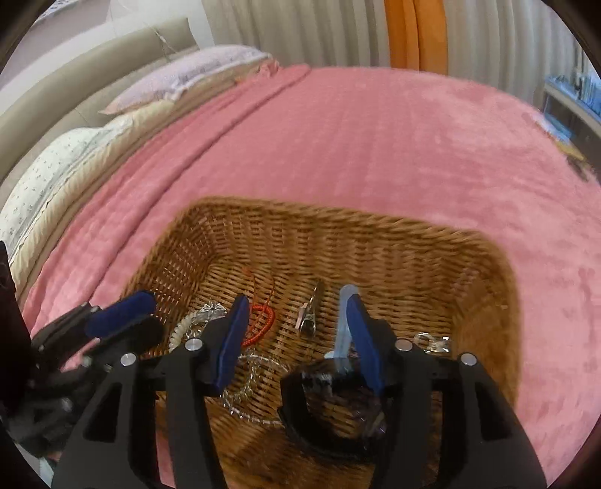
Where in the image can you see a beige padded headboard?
(93, 75)

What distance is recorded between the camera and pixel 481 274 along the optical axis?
0.125m

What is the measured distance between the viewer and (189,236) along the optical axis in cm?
20.7

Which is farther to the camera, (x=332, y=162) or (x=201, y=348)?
(x=332, y=162)

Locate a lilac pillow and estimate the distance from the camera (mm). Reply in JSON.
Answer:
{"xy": [195, 71], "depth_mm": 581}

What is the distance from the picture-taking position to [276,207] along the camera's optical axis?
18.2 cm

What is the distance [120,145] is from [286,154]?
0.439 m

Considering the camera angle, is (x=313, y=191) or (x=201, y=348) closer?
(x=201, y=348)

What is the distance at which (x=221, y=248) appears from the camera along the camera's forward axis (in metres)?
0.225

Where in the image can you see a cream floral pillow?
(41, 177)

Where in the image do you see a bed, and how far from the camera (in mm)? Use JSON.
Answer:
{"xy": [375, 151], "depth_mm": 318}

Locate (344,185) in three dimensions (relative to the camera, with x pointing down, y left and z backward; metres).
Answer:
(-0.073, -0.055, -0.277)

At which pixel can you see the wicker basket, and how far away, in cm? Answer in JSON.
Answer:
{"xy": [375, 240], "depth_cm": 15.8}

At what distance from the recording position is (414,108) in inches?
16.64

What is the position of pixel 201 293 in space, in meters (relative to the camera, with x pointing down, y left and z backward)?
(0.047, 0.095, -0.206)

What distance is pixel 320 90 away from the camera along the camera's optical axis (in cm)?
59.5

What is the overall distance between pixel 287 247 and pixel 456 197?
0.213 m

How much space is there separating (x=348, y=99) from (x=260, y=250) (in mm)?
504

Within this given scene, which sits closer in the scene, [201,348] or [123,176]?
[201,348]

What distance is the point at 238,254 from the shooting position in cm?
22.1

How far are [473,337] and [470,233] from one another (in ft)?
0.239

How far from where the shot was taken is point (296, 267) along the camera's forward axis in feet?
0.654
